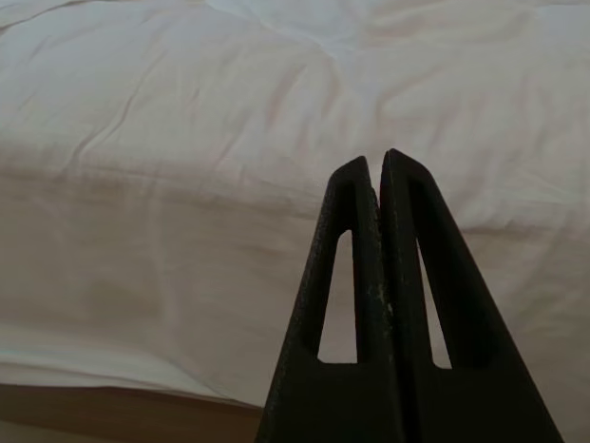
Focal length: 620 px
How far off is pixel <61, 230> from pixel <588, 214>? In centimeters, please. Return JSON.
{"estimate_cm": 39}

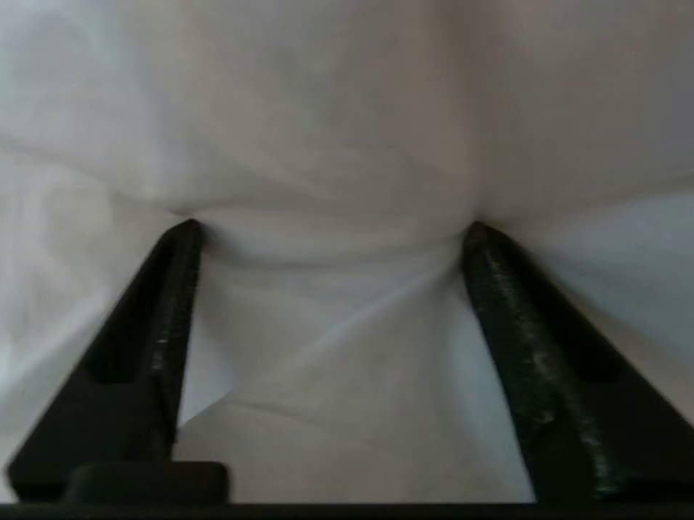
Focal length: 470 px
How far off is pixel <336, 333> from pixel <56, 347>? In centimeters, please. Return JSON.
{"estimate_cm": 7}

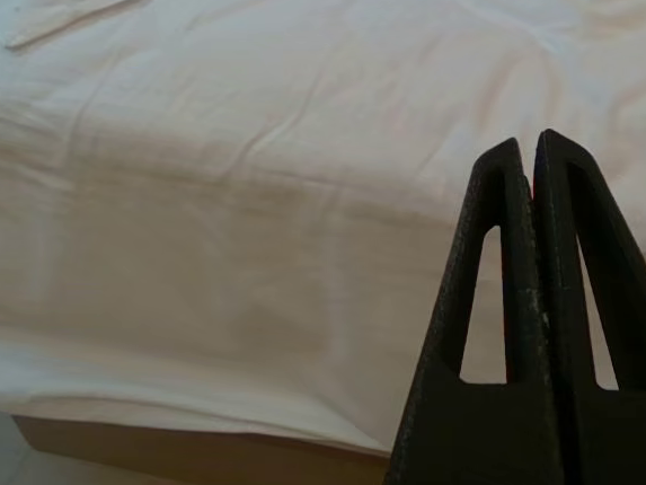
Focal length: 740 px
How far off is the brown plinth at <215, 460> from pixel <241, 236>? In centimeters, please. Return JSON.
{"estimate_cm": 43}

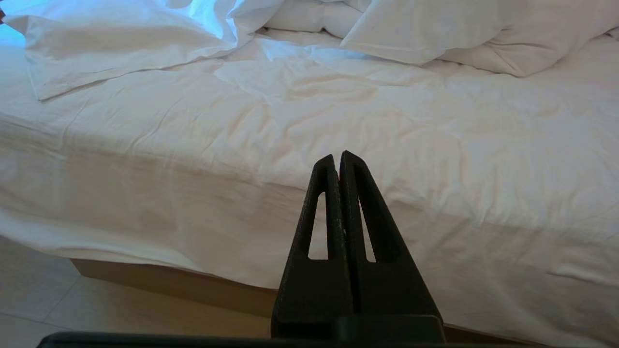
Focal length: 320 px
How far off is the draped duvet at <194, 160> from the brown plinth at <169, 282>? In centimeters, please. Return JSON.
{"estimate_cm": 49}

